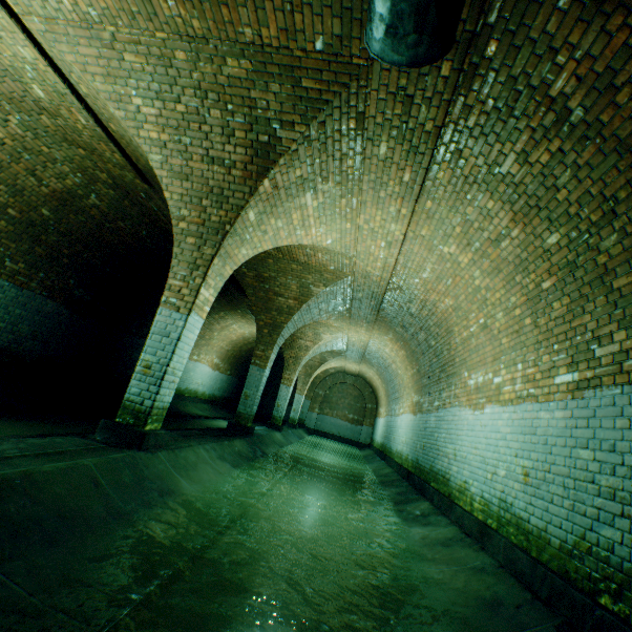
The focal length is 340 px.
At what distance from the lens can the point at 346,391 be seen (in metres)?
23.9

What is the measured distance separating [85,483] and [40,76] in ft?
17.3

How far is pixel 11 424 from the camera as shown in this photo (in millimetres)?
5524

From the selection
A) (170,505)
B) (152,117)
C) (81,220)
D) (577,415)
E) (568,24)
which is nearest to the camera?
(568,24)

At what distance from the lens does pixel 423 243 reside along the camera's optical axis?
5900 millimetres

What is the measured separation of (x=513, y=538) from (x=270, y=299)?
287 inches

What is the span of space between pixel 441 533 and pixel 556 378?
284 centimetres

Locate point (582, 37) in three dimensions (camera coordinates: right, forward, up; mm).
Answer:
(1971, 2505, 2062)

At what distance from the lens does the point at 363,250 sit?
6.66 meters

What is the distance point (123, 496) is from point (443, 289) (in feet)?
19.4

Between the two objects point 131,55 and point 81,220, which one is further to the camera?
point 81,220

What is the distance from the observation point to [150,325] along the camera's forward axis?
1200 centimetres

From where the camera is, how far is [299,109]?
154 inches

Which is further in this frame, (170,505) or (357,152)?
(357,152)

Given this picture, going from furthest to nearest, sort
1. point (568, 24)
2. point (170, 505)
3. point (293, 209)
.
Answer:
point (293, 209) > point (170, 505) > point (568, 24)

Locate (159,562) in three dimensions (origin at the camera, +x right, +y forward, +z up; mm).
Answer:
(-1173, 2495, -1842)

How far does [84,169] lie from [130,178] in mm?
993

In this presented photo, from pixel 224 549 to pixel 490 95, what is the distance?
5123mm

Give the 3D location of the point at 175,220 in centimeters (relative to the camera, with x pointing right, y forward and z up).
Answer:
(-203, 490, 138)

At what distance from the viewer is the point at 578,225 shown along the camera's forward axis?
3285mm

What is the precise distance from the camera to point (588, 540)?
2.74 meters

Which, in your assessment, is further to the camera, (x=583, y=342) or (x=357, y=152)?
(x=357, y=152)

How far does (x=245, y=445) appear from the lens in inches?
306
